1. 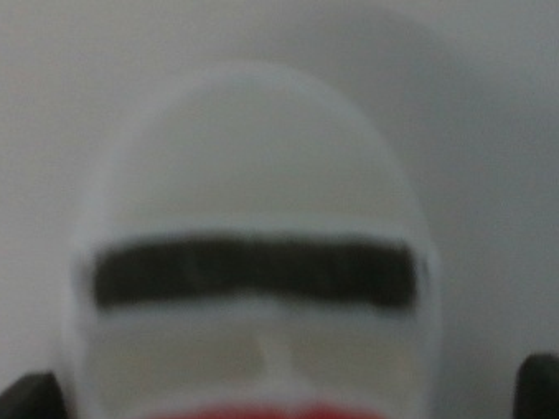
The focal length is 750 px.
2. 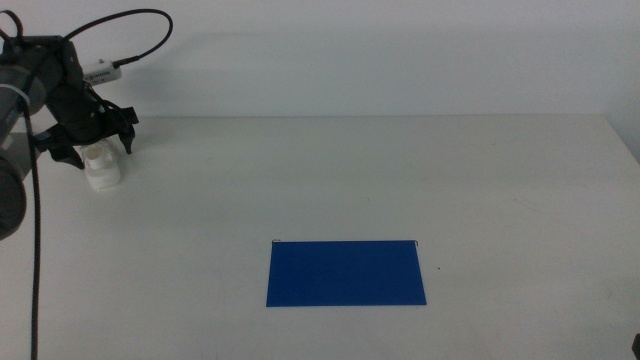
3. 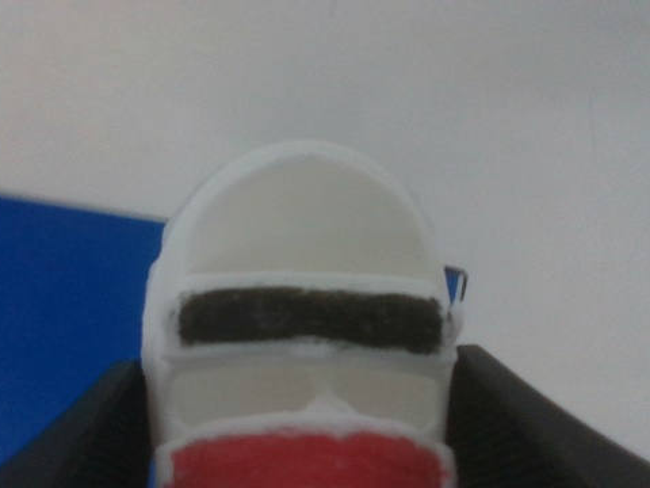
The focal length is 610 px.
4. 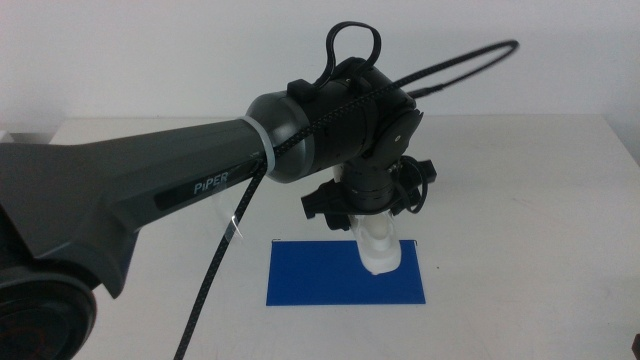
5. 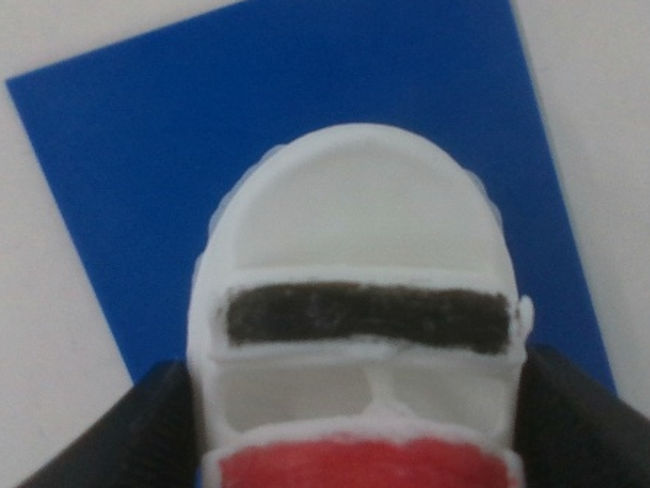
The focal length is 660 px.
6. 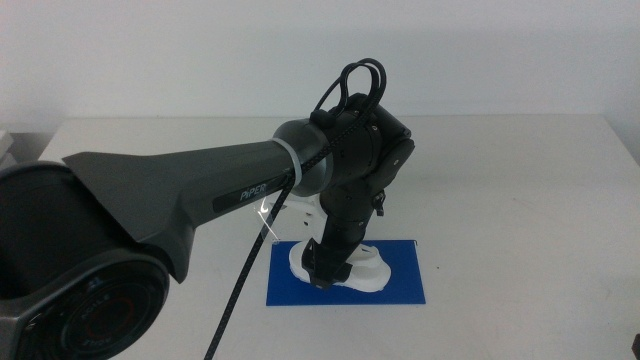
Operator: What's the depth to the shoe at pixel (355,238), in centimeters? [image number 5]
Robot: around 9cm
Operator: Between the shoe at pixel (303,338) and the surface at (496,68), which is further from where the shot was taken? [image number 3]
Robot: the surface at (496,68)
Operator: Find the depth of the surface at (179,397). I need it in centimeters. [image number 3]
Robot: around 9cm
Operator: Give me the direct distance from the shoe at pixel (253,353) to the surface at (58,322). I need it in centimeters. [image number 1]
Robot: around 5cm
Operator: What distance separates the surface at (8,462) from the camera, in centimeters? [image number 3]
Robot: around 8cm
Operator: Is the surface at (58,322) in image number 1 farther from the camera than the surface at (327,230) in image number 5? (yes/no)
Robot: yes
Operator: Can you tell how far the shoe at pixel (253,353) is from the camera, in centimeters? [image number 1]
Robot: around 10cm
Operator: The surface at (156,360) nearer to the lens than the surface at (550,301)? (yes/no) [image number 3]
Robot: yes
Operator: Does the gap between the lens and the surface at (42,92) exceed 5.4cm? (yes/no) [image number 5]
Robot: yes
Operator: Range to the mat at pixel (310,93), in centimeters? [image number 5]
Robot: around 14cm
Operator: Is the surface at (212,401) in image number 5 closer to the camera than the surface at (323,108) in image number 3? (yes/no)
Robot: yes
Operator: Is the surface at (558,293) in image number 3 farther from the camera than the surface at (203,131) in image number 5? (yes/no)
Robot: yes
